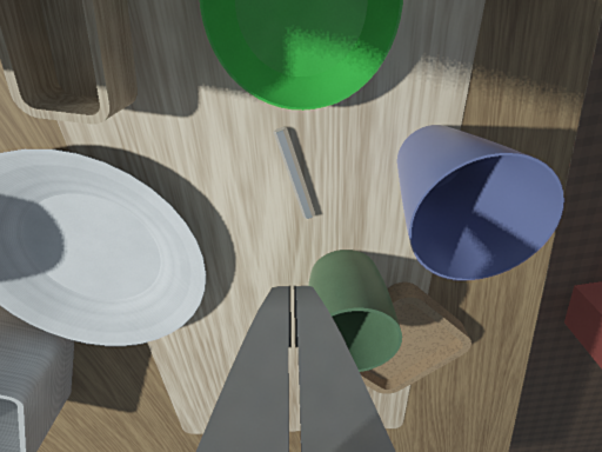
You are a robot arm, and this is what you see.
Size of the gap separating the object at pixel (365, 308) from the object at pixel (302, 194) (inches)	1.5
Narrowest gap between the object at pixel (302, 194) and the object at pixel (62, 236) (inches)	3.0
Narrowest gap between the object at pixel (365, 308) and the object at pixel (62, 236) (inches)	3.0
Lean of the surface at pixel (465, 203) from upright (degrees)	9
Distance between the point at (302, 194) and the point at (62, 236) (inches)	7.2
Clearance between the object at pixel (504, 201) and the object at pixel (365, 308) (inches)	2.0
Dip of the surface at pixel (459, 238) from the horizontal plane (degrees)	81
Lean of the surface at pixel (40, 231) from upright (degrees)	90
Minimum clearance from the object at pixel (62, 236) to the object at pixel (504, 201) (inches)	5.5
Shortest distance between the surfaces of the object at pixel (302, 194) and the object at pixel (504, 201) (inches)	2.4
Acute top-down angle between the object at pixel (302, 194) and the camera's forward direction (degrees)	17
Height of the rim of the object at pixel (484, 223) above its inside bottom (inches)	3.1
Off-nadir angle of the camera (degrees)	32
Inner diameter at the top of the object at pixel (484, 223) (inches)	2.7
